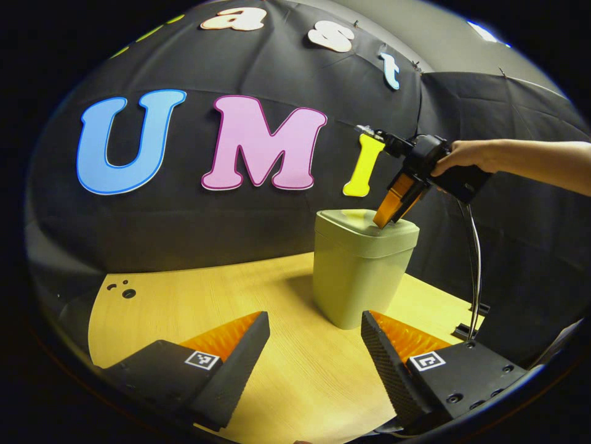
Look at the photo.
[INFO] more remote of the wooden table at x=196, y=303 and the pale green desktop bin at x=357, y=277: the wooden table
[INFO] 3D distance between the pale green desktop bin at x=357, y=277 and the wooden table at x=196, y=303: 43.0 cm
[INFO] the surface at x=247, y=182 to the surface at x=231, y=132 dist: 17.0 cm
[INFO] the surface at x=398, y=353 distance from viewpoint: 7.2 cm
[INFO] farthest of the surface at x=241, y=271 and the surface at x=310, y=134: the surface at x=241, y=271
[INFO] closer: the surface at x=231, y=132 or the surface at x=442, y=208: the surface at x=231, y=132
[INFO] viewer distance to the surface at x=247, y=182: 54.5 cm
